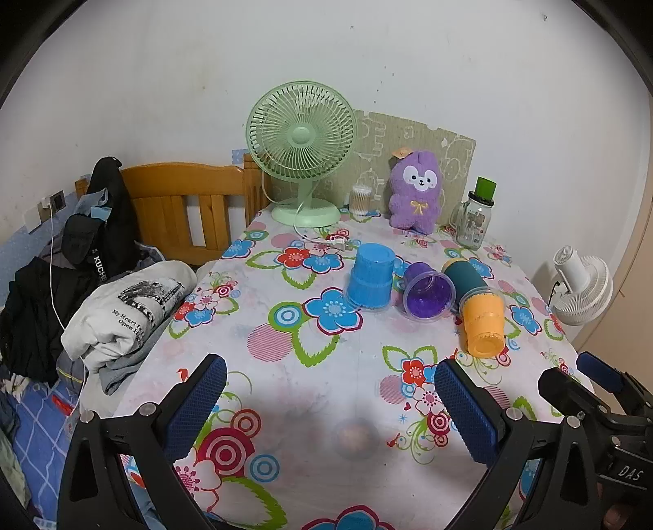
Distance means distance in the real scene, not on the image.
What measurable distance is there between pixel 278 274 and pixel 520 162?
0.778 metres

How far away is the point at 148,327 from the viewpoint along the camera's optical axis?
39.7 cm

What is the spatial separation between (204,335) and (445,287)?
13.45 inches

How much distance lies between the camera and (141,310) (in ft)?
1.306

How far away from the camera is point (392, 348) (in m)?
0.308

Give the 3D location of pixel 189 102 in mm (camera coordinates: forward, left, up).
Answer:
(519, 420, 548)

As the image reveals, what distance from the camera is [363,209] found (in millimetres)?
667

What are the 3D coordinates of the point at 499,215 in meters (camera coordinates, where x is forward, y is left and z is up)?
(0.651, -0.552, 0.225)

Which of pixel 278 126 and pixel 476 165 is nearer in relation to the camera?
pixel 278 126

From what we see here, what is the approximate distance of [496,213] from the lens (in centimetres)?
65.3

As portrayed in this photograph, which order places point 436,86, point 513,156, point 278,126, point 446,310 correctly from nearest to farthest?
point 446,310 → point 278,126 → point 436,86 → point 513,156

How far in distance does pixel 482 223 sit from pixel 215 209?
765 millimetres

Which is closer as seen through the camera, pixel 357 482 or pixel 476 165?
pixel 357 482

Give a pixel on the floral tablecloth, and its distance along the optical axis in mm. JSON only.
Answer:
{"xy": [286, 367], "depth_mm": 271}

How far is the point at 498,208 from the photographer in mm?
642

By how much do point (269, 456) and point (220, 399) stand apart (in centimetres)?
8.0

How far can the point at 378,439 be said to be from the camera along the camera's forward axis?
0.209 meters

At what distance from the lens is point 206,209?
70.5cm
